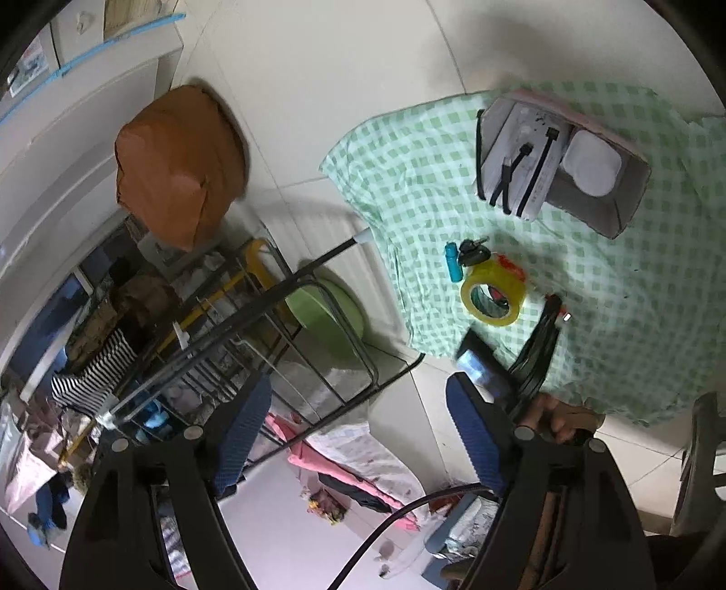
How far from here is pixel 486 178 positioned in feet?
0.70

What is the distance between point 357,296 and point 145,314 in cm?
87.7

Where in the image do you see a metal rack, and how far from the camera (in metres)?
(272, 341), 1.126 metres

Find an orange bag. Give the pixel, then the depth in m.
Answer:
(177, 164), 0.537 m

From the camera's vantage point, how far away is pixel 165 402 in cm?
76.5

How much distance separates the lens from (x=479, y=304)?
1.562 feet

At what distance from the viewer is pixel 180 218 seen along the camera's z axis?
26.72 inches

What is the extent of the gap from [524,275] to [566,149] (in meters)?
0.27

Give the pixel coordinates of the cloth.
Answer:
(612,272)

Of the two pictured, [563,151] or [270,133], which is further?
[270,133]

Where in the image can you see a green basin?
[324,311]

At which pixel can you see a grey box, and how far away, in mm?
[563,159], 165 mm

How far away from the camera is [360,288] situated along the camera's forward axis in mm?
825

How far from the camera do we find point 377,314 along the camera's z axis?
33.63 inches

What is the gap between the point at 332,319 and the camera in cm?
103.4

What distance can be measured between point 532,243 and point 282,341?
3.213 ft

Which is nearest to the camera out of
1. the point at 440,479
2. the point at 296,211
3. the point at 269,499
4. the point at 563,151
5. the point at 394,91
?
the point at 563,151

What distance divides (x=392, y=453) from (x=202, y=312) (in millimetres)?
920

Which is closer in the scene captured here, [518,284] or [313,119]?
[518,284]

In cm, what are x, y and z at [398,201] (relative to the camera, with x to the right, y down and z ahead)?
(7.4, -18.5, 47.2)

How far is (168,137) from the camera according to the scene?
49.7 cm

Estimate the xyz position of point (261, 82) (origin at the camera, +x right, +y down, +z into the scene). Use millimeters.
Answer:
(-218, -509, 461)

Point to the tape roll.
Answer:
(492, 295)
